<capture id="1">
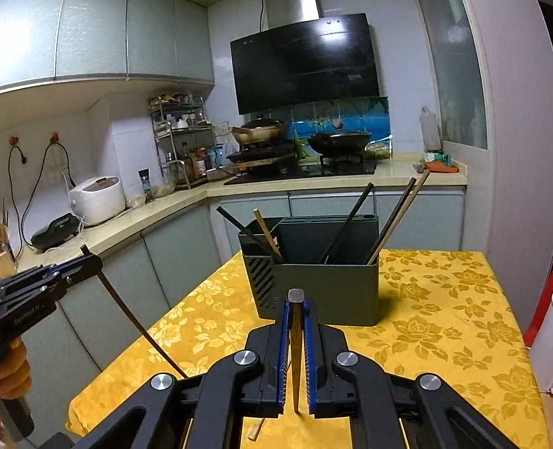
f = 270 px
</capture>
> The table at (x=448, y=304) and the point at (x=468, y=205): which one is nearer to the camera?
the table at (x=448, y=304)
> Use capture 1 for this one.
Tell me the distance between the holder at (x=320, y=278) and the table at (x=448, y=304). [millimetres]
241 millimetres
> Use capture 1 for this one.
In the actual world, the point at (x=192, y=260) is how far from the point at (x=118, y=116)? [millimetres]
893 millimetres
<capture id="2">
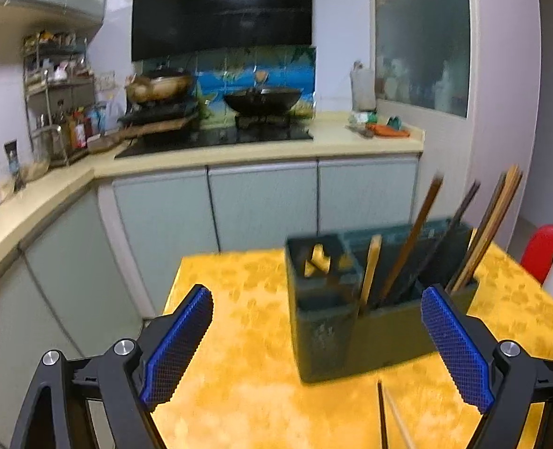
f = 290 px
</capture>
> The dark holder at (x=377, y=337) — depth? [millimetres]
267 millimetres
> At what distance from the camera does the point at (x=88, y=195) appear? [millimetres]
862 millimetres
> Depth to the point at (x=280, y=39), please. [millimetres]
1092 millimetres
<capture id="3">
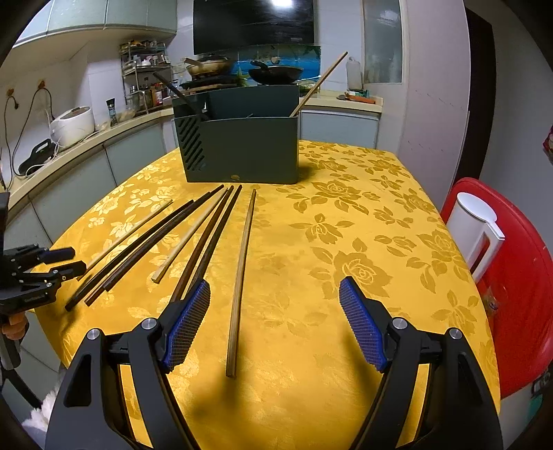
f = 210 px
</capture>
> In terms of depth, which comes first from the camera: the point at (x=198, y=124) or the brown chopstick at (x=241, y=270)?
the brown chopstick at (x=241, y=270)
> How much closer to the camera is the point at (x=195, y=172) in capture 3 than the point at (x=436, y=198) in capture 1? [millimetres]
546 millimetres
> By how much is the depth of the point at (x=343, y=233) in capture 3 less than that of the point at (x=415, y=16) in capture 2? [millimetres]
541 millimetres
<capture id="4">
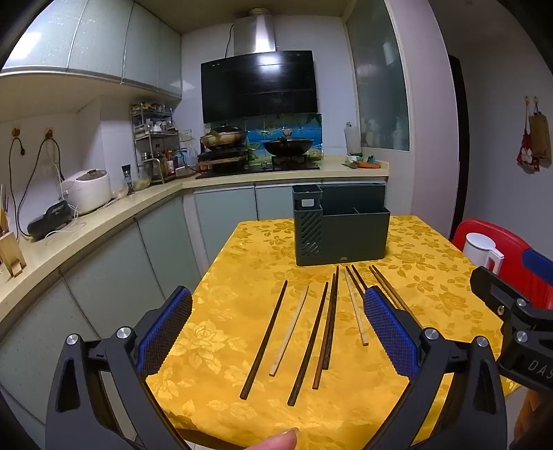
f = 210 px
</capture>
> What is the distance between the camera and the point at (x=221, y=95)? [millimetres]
1293 millimetres
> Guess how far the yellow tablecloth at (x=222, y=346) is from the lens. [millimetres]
267 millimetres
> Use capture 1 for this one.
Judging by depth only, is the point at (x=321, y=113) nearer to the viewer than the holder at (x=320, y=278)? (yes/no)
no
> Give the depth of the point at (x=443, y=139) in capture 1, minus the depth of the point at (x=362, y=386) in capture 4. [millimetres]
1025 millimetres
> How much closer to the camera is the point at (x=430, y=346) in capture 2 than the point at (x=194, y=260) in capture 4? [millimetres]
1006 millimetres
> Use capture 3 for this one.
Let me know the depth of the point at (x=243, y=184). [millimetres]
355 millimetres
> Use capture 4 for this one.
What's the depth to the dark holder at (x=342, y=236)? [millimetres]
427 millimetres
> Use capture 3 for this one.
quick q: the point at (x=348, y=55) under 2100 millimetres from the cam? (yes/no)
yes
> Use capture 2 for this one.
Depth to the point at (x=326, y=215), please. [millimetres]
1024 millimetres
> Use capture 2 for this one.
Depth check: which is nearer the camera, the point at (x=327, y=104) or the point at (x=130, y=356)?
the point at (x=130, y=356)
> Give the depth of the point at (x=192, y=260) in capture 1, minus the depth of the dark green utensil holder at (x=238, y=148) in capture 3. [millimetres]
892 millimetres
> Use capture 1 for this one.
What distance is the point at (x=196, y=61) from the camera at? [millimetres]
1456 millimetres
